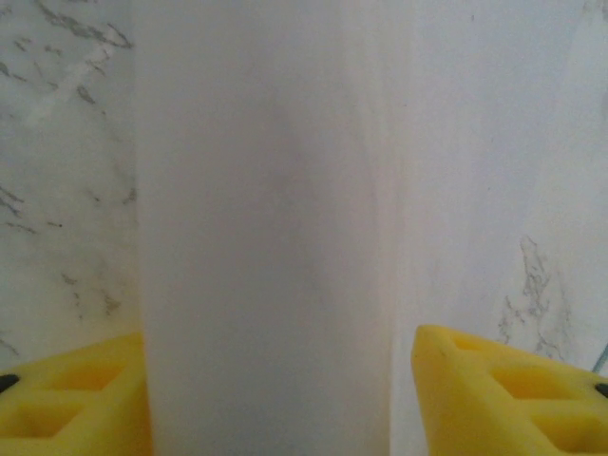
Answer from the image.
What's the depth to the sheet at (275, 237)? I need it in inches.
3.0
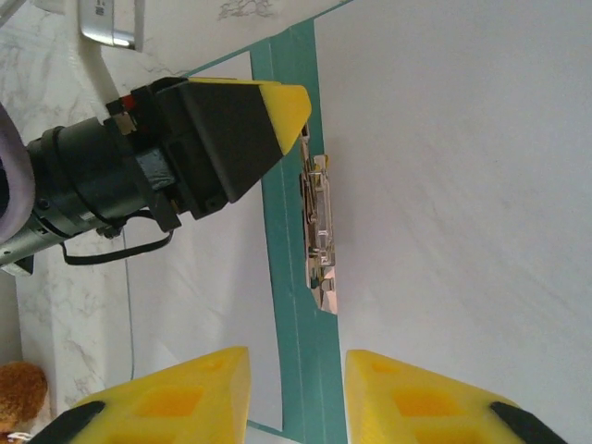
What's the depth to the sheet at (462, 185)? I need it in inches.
7.9
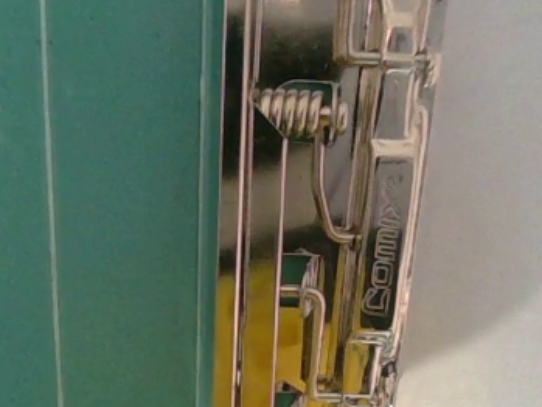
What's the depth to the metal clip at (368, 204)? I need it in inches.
3.2
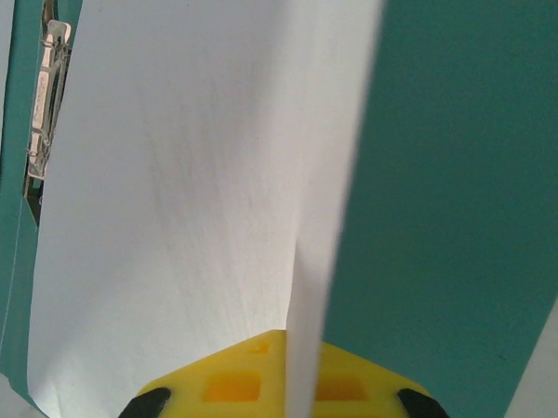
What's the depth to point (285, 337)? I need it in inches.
3.4
